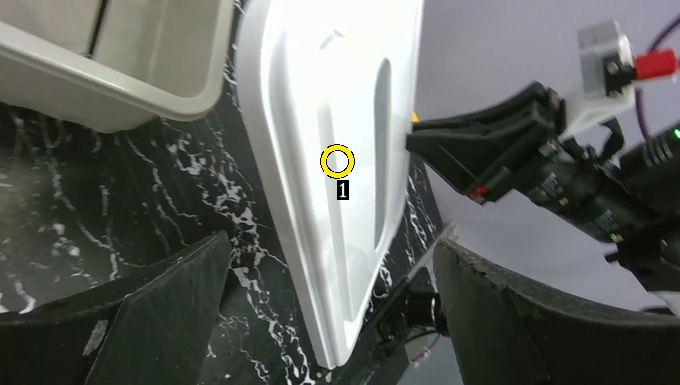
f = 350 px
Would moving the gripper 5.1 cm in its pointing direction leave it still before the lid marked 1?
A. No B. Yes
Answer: A.
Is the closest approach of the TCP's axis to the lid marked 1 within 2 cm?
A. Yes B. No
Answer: A.
